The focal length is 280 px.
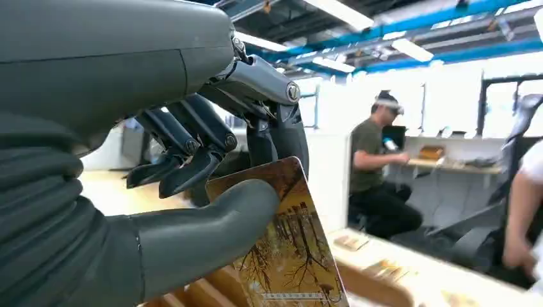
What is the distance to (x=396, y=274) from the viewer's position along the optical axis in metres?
0.442

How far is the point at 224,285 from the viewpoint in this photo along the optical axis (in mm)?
268

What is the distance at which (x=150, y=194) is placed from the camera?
1.008 m
